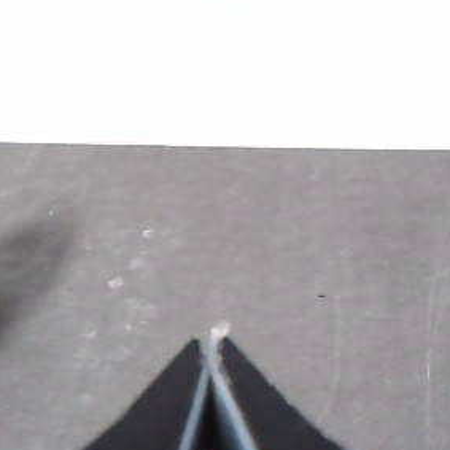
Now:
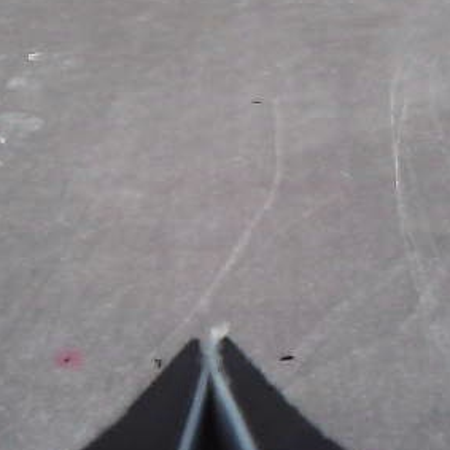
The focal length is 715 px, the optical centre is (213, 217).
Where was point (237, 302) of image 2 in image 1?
out of view
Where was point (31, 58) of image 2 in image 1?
[145, 234]
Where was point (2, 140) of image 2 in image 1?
[128, 328]
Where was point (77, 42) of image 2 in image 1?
[180, 217]
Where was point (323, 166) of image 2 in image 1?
[372, 371]
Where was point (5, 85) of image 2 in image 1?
[128, 265]
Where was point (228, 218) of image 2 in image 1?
hidden
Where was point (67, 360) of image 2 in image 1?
out of view
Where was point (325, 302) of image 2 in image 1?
out of view
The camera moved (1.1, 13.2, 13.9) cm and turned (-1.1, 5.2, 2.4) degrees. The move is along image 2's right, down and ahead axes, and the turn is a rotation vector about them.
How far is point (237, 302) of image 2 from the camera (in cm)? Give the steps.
In image 1: out of view, so can't triangulate
Depth ≈ 31.8 cm
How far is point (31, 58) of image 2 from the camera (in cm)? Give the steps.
In image 1: (145, 234)
Lens distortion: small
Corrected for the turn = (145, 234) rotated by (1.1, -5.2, -2.4) degrees = (79, 225)
Disparity in y = 225 - 58 = 167 px
Pixels from centre = 225 - 217 = 8 px
Depth = (focal length · move down - pixels from centre · move ahead) / disparity = (715 · 13.2 - 8 · 13.9) / 167 = (9438 - 111.2) / 167 = 9326.8 / 167 = 55.8 cm
